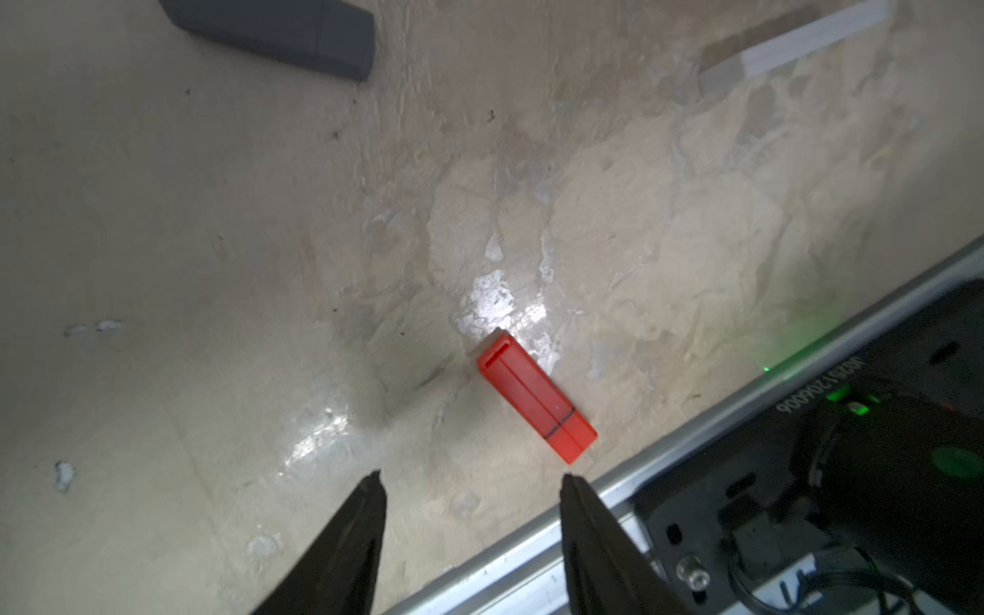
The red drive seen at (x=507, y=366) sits 5.0 in from the camera.
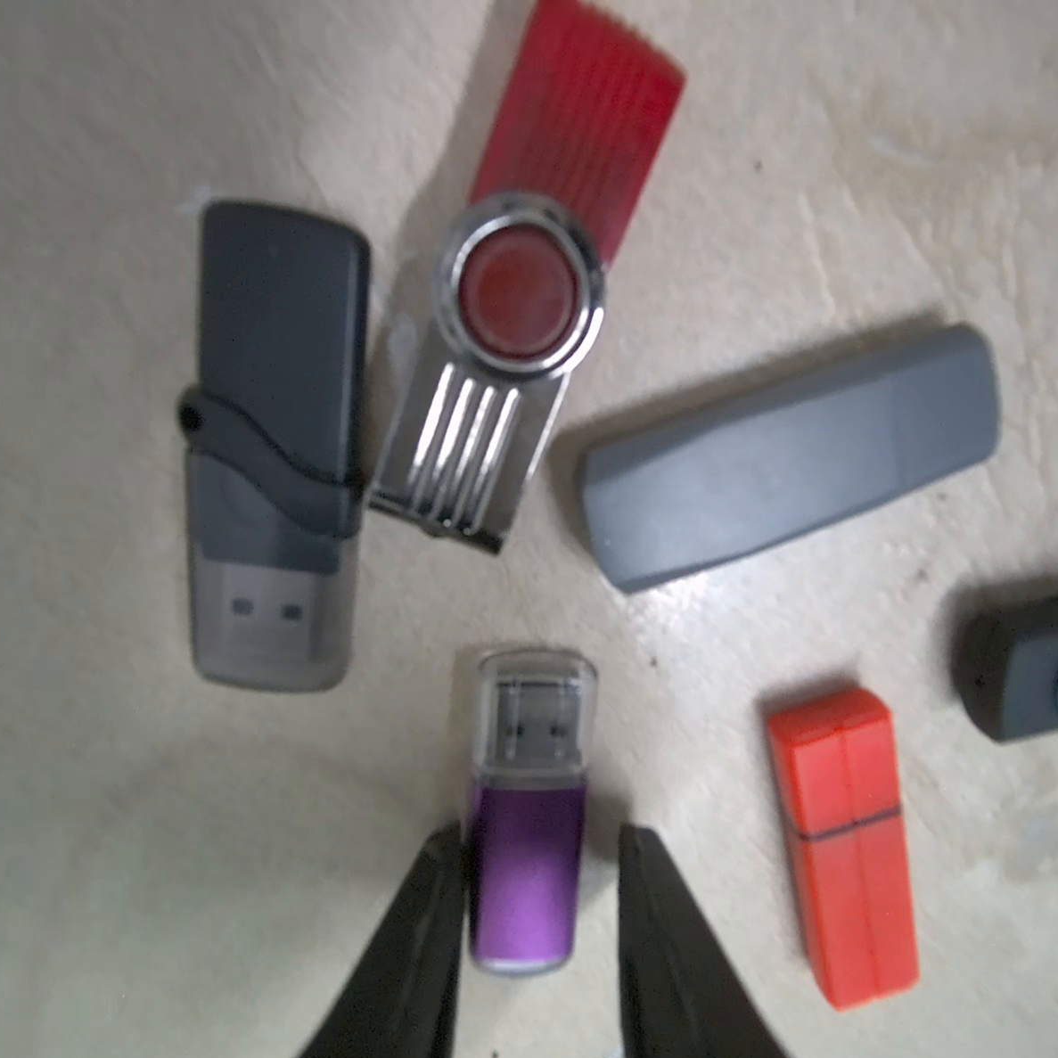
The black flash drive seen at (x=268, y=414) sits 2.7 in from the camera.
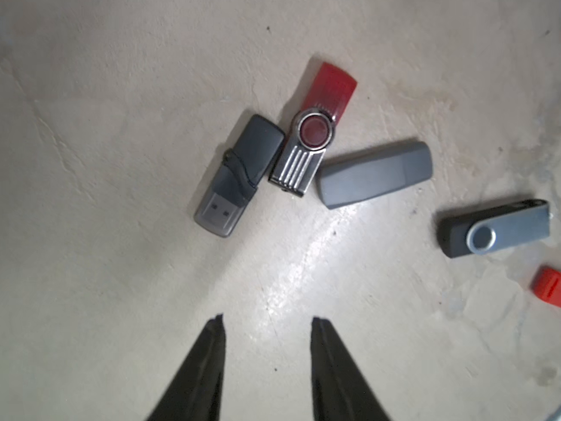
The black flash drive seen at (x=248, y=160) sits 5.0 in from the camera.
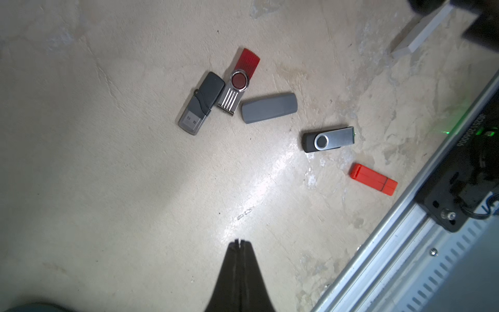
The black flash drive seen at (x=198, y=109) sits 6.0 in from the camera.
